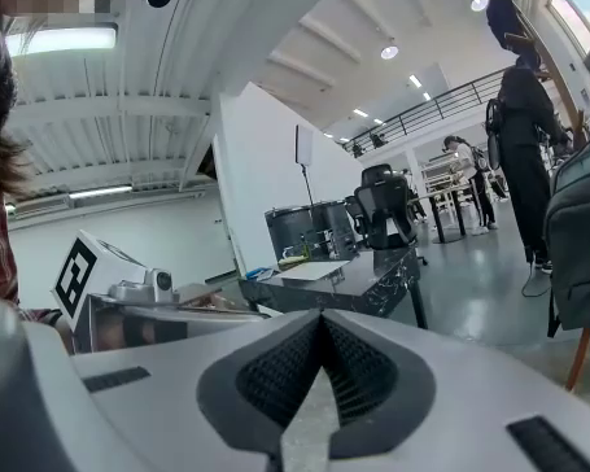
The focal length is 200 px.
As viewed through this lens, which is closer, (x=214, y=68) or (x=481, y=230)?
(x=214, y=68)

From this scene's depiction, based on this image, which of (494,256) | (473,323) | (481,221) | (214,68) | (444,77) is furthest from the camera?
(444,77)

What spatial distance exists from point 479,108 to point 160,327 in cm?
675.8

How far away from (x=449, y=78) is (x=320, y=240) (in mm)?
6533

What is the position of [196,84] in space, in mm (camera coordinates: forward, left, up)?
(1926, 1270, 1793)

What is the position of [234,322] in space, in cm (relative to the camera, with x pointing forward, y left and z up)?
(12.6, 4.1, -5.7)

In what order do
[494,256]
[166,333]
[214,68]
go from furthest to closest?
[214,68] > [494,256] > [166,333]

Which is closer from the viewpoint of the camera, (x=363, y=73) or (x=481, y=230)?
(x=481, y=230)

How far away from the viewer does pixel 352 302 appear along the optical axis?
57.6 centimetres

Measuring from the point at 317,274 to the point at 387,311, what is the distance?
1.260ft

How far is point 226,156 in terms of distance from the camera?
6.138ft

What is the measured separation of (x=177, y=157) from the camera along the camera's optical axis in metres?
3.839

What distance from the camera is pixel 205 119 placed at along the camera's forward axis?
2.388m

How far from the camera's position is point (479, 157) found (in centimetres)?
181.5

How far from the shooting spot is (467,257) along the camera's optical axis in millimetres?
1626

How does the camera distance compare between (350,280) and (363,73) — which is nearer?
(350,280)

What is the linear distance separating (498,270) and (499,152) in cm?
95.8

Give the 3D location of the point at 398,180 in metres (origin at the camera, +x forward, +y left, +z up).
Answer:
(1.608, -0.951, 0.505)

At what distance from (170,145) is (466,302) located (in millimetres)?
4756

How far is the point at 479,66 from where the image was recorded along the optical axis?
9.066ft

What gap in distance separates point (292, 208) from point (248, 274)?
120.3 cm

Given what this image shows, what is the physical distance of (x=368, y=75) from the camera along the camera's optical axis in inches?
181.57

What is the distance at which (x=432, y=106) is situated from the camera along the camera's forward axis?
169.05 inches
